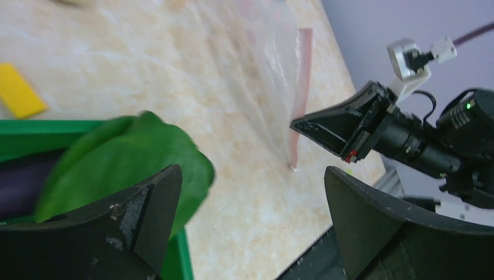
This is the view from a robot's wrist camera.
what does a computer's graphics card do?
it handles drawing images and video so they can be shown on the screen.
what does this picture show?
it shows a robot's view of a wood-look table with a green bin, a leafy green item and a second black robot gripper.
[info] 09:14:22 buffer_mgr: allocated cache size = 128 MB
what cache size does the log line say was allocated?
the log says 128 MB was allocated.
how far sideways is the bok choy @ (x=128, y=157) from the tool tip
9 cm left
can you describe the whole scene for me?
it's a close view over a light wood-look table, with two dark gripper fingers along the bottom edge. on the left there's a green bin with a green leafy-looking thing at it, plus something yellow nearby. on the right, another black robot gripper reaches in over the table.
